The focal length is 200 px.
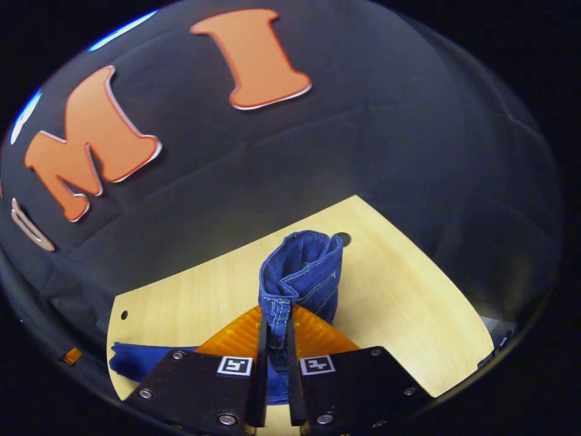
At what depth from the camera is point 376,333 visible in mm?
263

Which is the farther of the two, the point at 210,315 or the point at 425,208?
the point at 425,208

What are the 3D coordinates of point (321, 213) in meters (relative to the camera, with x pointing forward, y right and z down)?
(0.588, 0.096, -0.016)

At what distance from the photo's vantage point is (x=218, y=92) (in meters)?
0.251

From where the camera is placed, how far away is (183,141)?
290mm

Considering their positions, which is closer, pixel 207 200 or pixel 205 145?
pixel 205 145

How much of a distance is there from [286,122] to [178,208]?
0.316 meters

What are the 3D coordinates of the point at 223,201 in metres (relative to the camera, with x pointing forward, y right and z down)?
(0.427, -0.153, -0.043)

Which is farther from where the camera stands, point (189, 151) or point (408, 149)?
point (408, 149)

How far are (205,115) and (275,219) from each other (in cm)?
35.6

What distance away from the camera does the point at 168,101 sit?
8.79 inches

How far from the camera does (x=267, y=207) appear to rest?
0.494 metres

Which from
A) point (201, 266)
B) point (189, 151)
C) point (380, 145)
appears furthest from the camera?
point (201, 266)

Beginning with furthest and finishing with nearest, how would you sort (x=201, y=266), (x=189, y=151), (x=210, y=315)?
1. (x=201, y=266)
2. (x=210, y=315)
3. (x=189, y=151)

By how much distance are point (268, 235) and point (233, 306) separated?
262mm

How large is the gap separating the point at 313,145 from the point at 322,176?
0.105 m

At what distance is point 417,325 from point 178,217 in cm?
56.9

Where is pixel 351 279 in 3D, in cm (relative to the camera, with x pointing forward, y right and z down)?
(38.0, 13.2, 14.6)

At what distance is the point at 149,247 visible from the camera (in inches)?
16.92

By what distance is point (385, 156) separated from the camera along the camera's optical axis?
1.623 feet

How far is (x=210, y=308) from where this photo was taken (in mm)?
413

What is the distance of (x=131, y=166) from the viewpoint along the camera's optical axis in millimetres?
268

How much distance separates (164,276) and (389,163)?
846 mm
